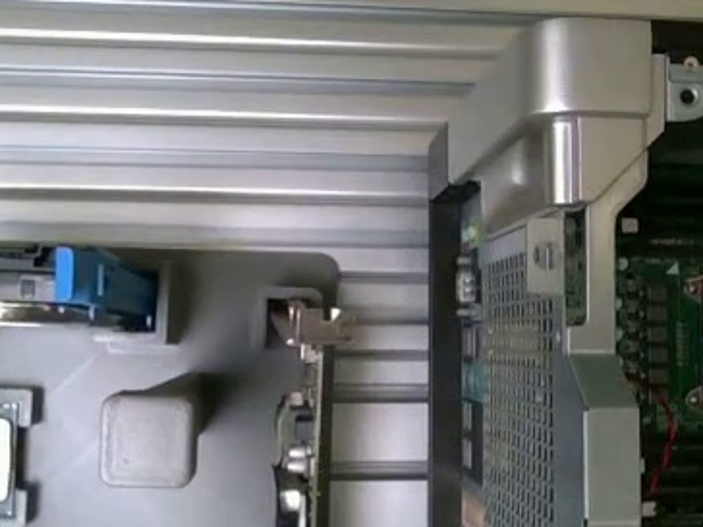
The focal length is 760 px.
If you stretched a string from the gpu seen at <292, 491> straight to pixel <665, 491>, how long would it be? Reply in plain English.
About 19.0 cm apart.

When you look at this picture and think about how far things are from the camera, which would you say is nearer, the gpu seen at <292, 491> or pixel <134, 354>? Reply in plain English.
The gpu seen at <292, 491> is nearer the lens.

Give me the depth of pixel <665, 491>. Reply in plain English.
36.7 cm or so.

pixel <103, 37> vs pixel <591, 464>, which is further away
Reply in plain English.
Farther: pixel <103, 37>

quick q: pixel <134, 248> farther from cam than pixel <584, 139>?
Yes

